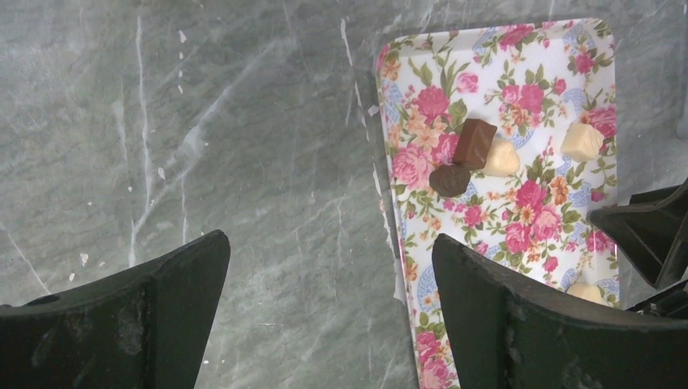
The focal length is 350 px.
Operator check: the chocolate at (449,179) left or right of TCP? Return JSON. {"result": "right"}
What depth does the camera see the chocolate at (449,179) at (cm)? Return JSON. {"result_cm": 25.2}
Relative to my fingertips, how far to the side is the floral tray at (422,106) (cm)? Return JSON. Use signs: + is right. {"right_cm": 6.3}
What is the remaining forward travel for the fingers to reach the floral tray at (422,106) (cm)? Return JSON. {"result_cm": 13.3}
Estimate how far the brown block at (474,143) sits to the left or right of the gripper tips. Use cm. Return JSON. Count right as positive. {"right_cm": 10.1}
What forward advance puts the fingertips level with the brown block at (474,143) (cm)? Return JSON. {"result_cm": 11.3}
